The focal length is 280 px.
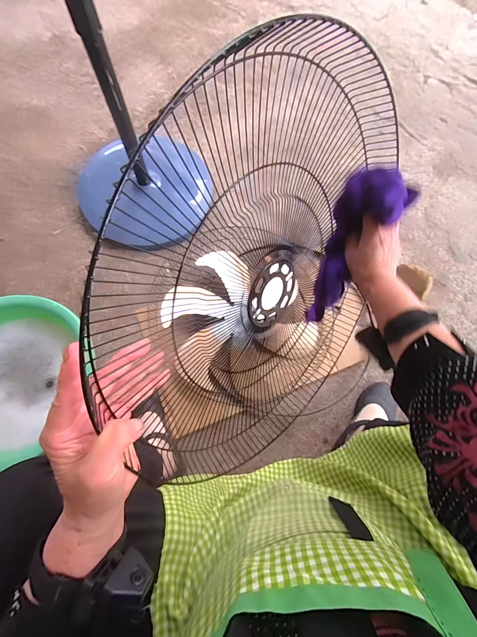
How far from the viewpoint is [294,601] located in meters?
0.18

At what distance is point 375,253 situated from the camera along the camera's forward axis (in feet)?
1.25

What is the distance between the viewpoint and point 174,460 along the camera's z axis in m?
0.64

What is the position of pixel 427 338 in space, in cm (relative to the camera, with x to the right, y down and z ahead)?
(21.5, 2.2, 31.3)

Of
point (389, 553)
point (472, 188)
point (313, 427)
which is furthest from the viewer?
point (472, 188)

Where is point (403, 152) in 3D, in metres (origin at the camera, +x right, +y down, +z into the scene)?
(0.593, -0.597, 0.992)

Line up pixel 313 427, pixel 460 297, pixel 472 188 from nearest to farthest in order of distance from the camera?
pixel 313 427 < pixel 460 297 < pixel 472 188

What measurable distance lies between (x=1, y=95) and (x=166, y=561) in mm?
1559

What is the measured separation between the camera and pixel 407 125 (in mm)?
1019

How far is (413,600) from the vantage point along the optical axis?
18.2cm

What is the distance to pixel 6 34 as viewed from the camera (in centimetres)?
111.5

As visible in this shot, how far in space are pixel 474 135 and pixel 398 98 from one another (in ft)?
1.06

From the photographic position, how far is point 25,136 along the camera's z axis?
99.3 cm

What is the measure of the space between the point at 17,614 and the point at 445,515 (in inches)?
15.03

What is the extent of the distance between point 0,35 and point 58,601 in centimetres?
182.8

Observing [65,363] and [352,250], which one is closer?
[65,363]

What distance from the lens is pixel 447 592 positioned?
182 mm

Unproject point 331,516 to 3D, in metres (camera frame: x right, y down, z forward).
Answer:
(0.120, 0.254, 0.354)

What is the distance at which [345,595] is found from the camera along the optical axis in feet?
0.59

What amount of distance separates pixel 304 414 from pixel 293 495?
37.4cm

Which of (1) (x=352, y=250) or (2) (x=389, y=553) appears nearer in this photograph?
(2) (x=389, y=553)

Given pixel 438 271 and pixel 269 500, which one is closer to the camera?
pixel 269 500

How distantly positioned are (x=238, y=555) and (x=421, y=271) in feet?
2.69
